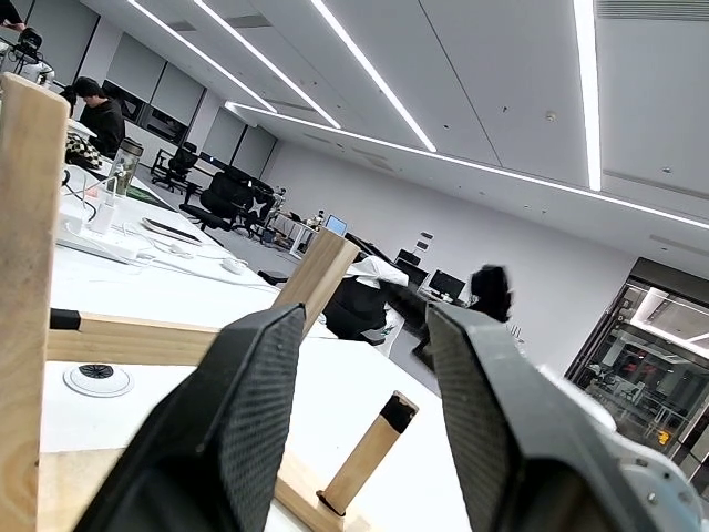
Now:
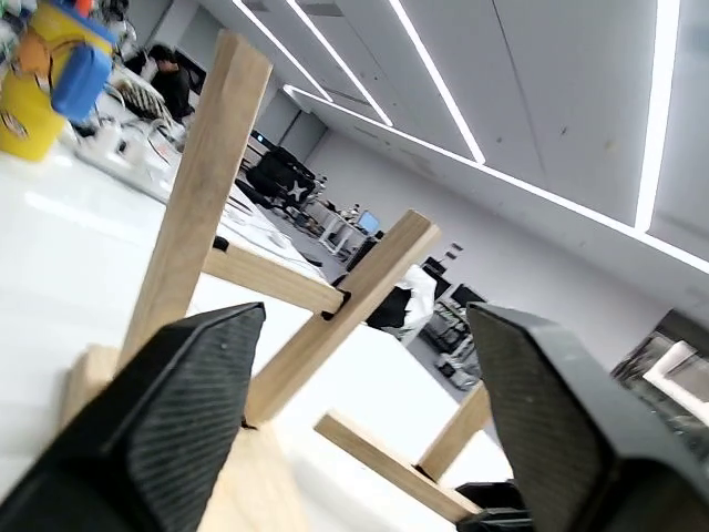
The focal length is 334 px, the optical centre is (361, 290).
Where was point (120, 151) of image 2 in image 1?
hidden
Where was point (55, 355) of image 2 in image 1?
out of view
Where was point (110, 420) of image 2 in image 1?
on the gripper
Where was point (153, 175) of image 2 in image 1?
[70, 226]
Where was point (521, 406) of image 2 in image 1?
on the gripper
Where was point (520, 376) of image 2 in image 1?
on the gripper
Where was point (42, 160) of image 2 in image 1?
out of view
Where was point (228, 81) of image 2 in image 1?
[8, 135]
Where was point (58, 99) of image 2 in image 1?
out of view
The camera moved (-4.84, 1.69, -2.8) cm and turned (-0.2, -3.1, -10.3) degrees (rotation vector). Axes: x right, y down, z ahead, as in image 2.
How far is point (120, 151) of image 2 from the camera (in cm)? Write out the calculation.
Match in image 1: hidden, so can't triangulate
Depth ≈ 63.7 cm
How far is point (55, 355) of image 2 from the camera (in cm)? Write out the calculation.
Match in image 1: out of view, so can't triangulate
Depth ≈ 23.7 cm
